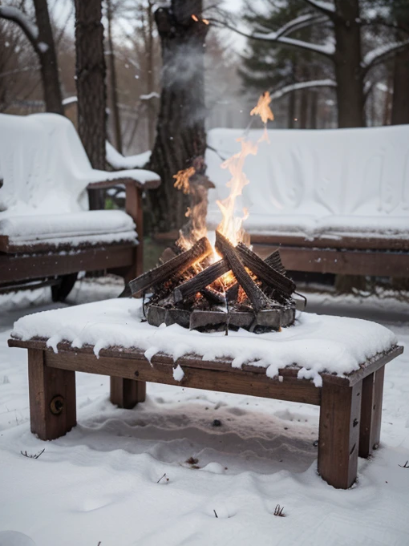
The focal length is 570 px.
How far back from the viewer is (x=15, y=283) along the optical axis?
394 cm

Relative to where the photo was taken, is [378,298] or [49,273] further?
[378,298]

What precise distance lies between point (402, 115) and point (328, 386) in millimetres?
7131

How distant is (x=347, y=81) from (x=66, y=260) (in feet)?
17.2

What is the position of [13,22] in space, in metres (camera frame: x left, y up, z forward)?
(1.76, 2.31, 5.30)

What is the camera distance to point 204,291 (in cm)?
198

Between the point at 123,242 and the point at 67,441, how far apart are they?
2262 mm

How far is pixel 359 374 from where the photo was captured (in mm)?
1548

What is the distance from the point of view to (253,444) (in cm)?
197

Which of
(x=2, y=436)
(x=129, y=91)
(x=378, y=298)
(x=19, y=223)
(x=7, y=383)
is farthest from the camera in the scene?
(x=129, y=91)

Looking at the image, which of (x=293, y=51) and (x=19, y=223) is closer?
(x=19, y=223)

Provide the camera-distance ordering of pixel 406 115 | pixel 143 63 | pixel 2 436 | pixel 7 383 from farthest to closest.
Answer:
pixel 143 63
pixel 406 115
pixel 7 383
pixel 2 436

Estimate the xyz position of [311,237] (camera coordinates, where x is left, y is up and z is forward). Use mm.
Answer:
(-703, 231, 3745)

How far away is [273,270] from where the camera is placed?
2.10 meters

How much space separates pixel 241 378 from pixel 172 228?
12.0 ft

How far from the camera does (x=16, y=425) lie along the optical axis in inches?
81.1

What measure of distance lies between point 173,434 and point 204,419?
203mm

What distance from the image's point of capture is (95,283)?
5.37 m

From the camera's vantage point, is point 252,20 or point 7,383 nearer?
point 7,383

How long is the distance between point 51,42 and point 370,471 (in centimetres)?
613

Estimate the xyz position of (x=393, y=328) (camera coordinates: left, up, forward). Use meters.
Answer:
(-1.22, -0.36, 3.68)

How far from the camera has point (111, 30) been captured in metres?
8.41

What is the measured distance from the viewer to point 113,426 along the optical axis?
6.88 ft
